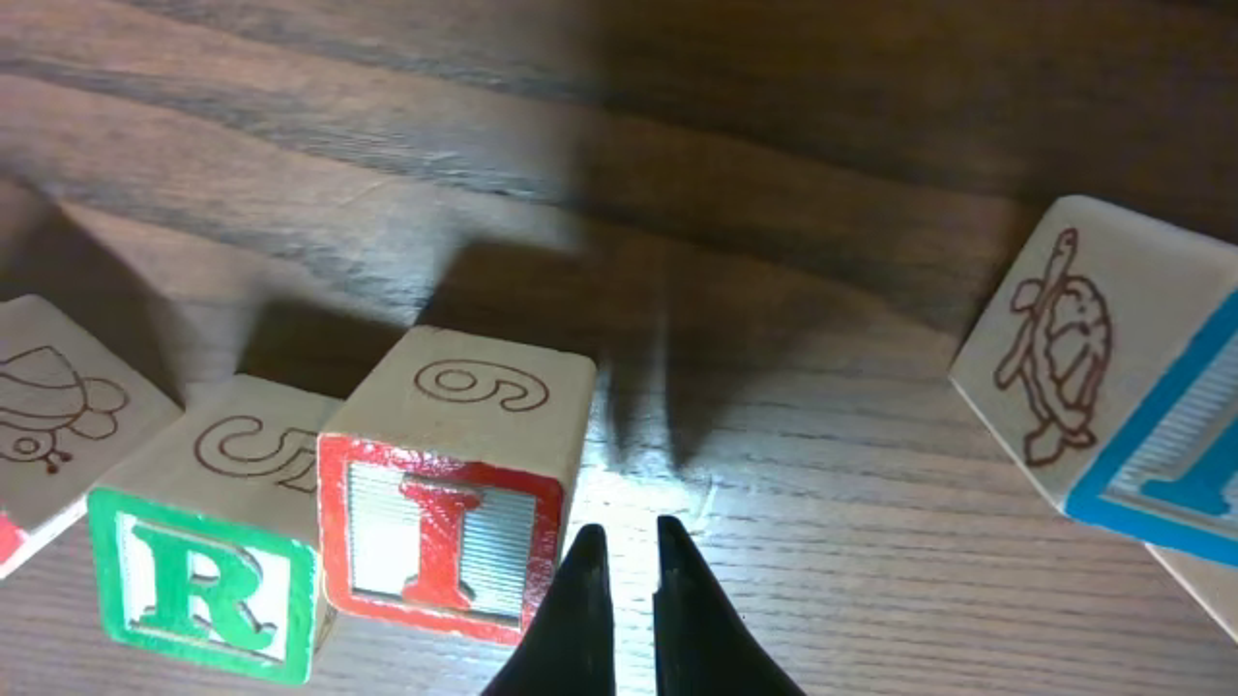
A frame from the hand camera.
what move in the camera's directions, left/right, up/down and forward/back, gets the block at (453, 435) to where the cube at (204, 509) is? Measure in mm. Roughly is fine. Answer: Left by 35 mm, down by 11 mm, forward by 5 mm
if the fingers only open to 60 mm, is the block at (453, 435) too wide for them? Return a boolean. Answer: False
